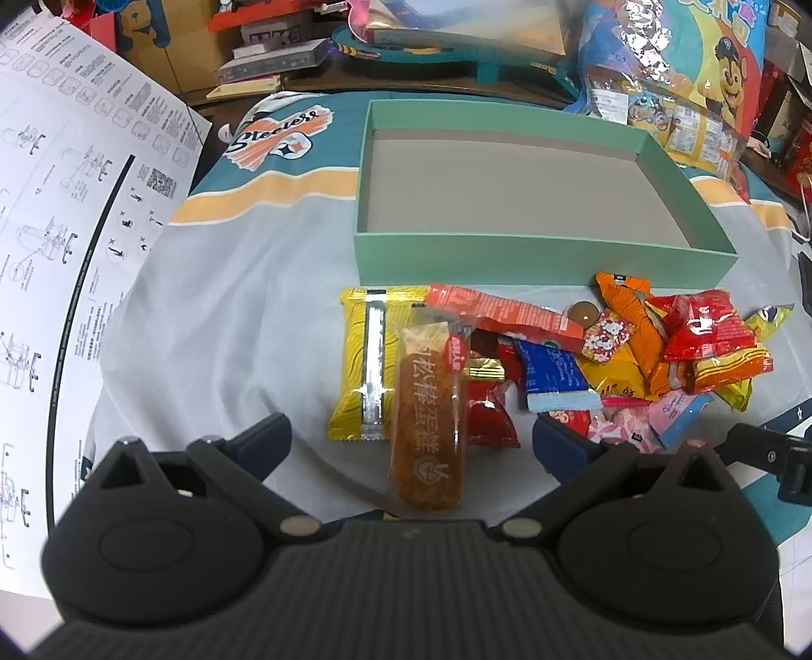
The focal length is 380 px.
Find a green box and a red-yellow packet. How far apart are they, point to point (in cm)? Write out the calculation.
Green box: at (472, 191), depth ≈ 37.5 cm
Red-yellow packet: at (508, 317), depth ≈ 25.9 cm
Difference across the image ≈ 13.5 cm
Depth difference = 37.5 - 25.9 = 11.6 cm
Distance = sqrt(difference across the image^2 + depth difference^2) = sqrt(13.5^2 + 11.6^2) = 17.8 cm
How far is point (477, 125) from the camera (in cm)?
41.6
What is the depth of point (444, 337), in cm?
23.2
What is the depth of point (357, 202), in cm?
27.9
